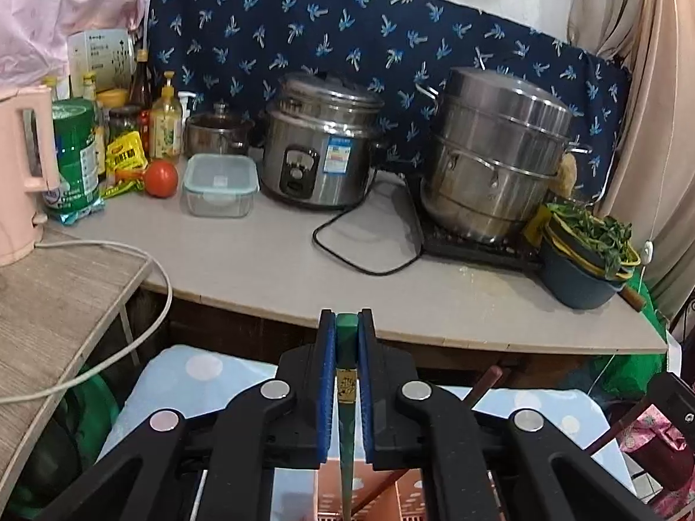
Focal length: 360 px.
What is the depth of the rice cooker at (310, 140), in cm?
74.0
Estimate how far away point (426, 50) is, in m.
0.849
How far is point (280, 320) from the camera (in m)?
0.492
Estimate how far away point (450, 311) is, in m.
0.562
